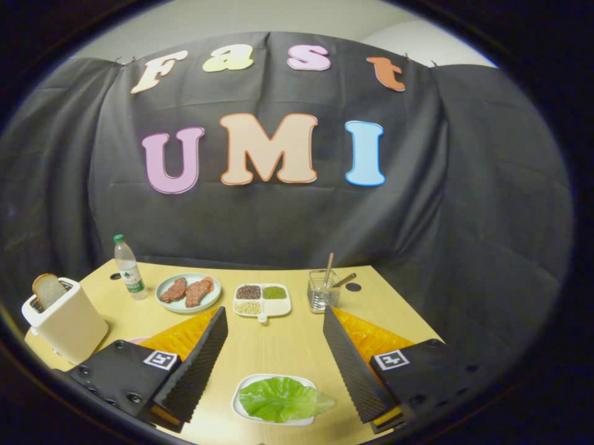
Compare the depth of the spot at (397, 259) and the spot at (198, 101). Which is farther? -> The spot at (397, 259)
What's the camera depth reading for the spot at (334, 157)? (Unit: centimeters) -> ~77.7 centimeters
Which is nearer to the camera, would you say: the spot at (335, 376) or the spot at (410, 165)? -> The spot at (335, 376)
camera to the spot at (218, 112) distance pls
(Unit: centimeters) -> ~66.7 centimeters
